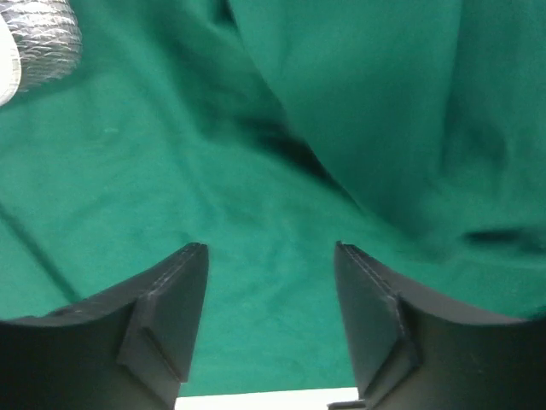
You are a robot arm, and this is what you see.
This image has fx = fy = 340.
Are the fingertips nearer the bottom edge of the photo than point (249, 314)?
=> No.
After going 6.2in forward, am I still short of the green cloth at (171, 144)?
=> no
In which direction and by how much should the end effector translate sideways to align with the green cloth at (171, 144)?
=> About 2.5in to the left, I think.
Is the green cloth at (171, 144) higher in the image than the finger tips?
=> Yes.
